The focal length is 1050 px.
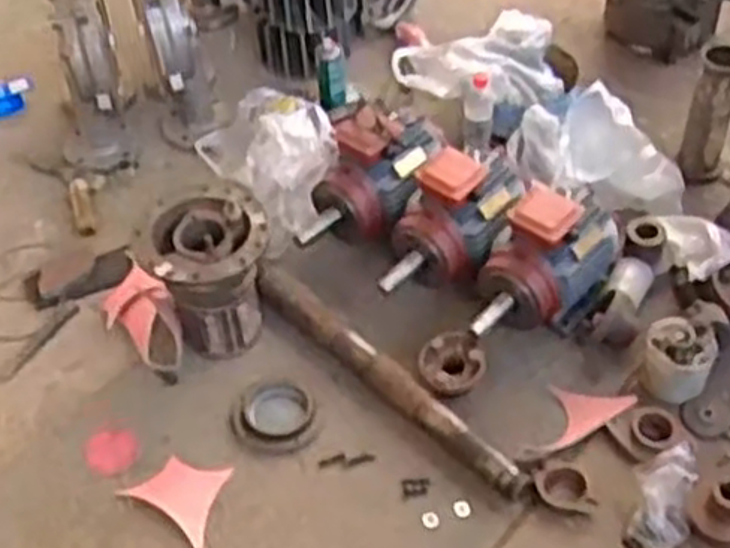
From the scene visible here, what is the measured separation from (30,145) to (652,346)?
4.706ft

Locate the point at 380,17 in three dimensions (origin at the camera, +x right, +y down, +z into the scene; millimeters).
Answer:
(39, -606, 2587)

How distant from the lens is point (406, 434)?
5.911 feet

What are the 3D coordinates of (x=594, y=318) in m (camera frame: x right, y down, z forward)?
(0.411, 0.080, 1.872)

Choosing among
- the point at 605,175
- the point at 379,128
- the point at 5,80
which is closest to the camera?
the point at 379,128

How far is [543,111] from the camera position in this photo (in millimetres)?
2172

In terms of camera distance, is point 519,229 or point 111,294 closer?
point 519,229

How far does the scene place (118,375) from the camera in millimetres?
1946

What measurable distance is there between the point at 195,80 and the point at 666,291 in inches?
43.05

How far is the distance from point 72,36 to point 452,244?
88.5cm

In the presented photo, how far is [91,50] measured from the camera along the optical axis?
2.18m

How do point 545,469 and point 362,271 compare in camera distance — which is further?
point 362,271

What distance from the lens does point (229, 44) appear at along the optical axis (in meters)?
2.63

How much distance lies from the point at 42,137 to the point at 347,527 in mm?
1226

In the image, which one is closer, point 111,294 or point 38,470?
point 38,470

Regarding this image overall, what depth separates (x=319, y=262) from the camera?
2.14 meters

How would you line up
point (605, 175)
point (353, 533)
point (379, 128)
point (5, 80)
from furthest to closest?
point (5, 80) → point (605, 175) → point (379, 128) → point (353, 533)

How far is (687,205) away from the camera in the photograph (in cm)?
223.9

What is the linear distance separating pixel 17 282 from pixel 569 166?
3.671 feet

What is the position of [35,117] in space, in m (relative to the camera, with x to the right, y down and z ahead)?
(-0.750, -0.350, 2.469)

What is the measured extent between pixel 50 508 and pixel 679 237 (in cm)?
124.3

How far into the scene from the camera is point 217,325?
1914 mm

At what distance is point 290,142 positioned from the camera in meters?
2.04
